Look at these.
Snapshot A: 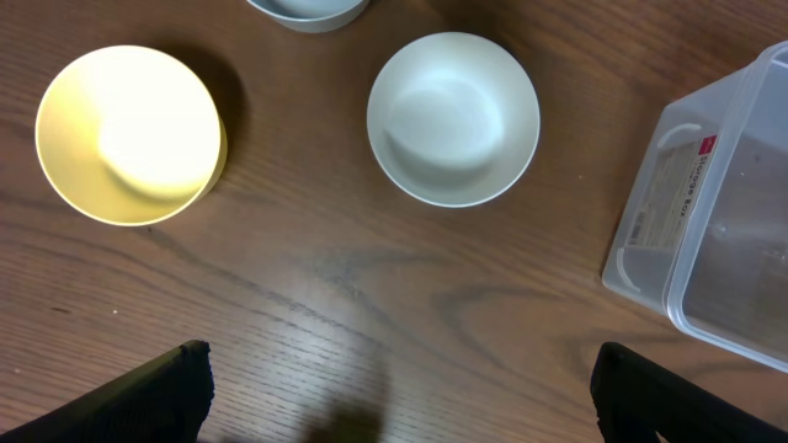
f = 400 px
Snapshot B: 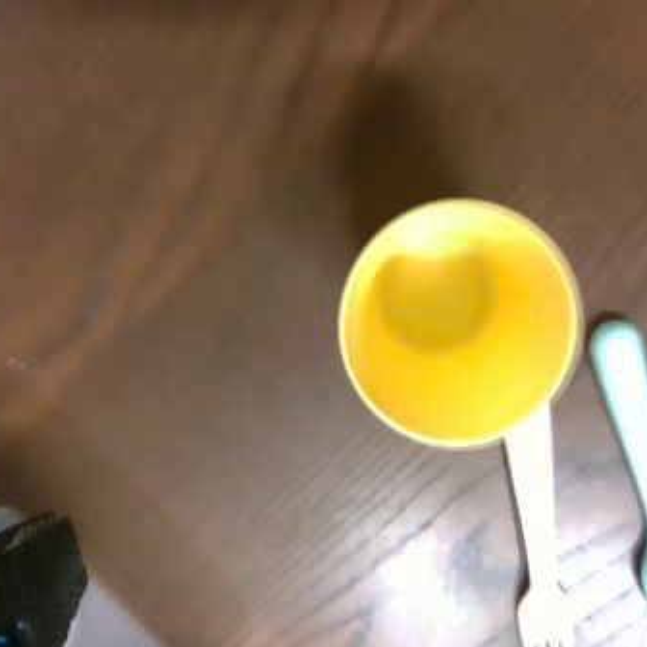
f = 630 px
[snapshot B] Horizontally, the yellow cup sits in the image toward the right.
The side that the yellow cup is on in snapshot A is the left.
